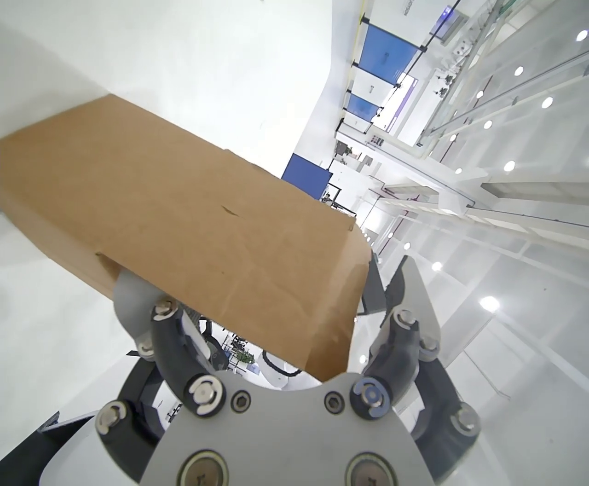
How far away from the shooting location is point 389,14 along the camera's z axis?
2817 mm

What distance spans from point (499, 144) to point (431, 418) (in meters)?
6.727

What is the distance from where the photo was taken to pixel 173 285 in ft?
0.271

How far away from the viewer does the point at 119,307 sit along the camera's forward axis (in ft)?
0.265

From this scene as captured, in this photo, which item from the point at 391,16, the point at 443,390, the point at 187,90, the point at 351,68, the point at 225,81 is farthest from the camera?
the point at 351,68

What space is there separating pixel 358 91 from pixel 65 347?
5.748 m

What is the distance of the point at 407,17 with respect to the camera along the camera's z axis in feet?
8.945

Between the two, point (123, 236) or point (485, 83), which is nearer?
point (123, 236)

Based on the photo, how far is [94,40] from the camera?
3.78 inches

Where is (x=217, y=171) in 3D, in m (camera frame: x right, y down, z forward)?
(-0.036, -0.041, 0.115)

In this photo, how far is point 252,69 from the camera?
0.237 meters

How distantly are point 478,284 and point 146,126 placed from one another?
5.809m

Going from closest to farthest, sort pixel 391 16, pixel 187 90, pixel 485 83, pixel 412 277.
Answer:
pixel 412 277, pixel 187 90, pixel 391 16, pixel 485 83

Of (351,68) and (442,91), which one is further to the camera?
(442,91)

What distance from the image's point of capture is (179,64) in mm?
151

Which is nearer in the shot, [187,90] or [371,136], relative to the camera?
[187,90]

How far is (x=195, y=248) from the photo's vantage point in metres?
0.090

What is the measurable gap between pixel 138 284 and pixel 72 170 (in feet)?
0.203

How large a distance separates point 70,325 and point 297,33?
0.424 m

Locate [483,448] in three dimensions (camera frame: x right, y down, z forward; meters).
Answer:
(3.009, 3.058, 2.941)

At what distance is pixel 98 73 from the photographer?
0.351ft

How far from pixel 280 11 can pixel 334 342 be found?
326 millimetres

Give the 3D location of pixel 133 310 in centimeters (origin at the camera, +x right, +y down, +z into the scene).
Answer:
(-5.8, 2.3, 8.1)
